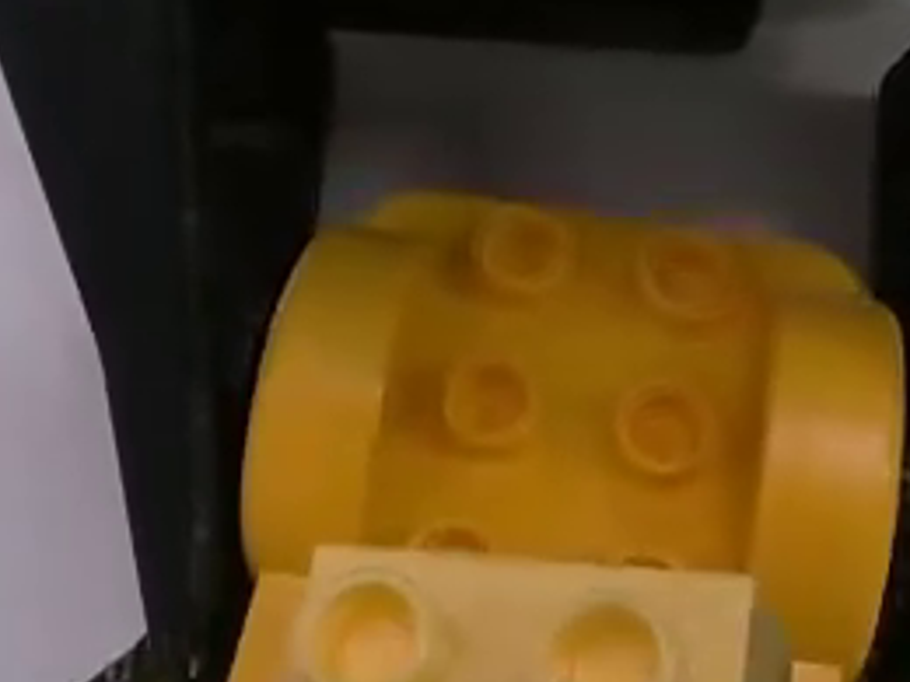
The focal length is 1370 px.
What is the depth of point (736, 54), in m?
0.177
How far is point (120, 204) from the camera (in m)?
0.112
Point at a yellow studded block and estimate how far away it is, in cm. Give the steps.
Pixel: (495, 375)
Opposite edges: (265, 360), (899, 473)
Apparent size = sqrt((899 - 265)^2 + (473 - 360)^2) = 644 px
Physical size: about 5.1 cm
Depth = focal length * physical size / apparent size = 1370 * 5.1 / 644 = 10.8 cm
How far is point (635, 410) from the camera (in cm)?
11.0
